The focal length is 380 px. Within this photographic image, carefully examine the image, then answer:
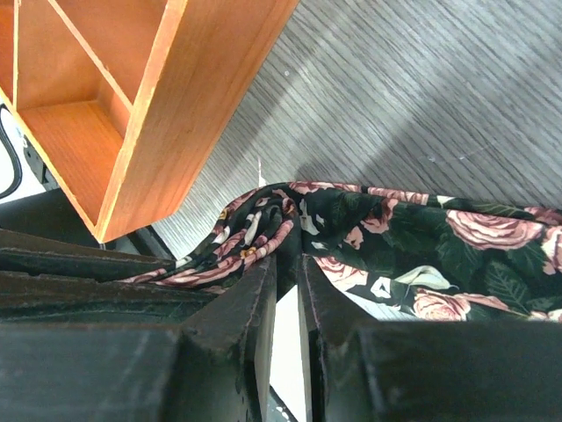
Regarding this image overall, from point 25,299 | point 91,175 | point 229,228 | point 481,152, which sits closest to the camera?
point 25,299

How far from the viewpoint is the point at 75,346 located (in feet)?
0.107

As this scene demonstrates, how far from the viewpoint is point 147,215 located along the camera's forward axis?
20.2cm

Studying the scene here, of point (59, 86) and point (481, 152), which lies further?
point (59, 86)

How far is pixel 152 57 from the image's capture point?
0.119 meters

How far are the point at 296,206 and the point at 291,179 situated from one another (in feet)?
0.056

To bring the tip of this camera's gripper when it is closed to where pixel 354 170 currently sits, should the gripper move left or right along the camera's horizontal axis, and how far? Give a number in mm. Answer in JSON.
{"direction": "right", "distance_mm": 26}

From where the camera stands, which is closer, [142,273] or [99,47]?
[142,273]

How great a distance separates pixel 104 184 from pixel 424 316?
0.568 ft

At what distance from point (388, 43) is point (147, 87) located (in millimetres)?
79

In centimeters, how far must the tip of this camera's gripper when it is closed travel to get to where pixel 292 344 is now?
7.4

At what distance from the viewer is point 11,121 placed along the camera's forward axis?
1.096 ft

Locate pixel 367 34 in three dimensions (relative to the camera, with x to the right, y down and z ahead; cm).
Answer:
(2.8, -5.7, 12.3)

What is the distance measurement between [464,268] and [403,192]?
0.104ft

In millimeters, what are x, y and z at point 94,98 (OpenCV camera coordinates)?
(-113, -68, 233)

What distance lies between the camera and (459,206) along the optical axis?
11.6cm

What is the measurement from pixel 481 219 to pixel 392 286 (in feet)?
0.137

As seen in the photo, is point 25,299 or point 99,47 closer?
point 25,299

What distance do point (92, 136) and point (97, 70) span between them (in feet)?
0.122

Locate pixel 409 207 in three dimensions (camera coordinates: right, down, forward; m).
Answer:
(0.042, -0.001, 0.122)

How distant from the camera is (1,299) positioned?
0.261 ft

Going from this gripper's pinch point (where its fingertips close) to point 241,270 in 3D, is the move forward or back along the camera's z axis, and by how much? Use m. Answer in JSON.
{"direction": "back", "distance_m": 0.023}

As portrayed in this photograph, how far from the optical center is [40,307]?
0.277ft

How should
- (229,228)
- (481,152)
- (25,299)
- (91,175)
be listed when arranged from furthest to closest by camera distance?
1. (91,175)
2. (229,228)
3. (481,152)
4. (25,299)

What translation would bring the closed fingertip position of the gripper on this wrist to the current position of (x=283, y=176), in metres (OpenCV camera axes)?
(-0.001, -0.035, 0.017)

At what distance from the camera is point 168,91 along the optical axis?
0.129 meters

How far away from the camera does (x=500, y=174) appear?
0.111 metres
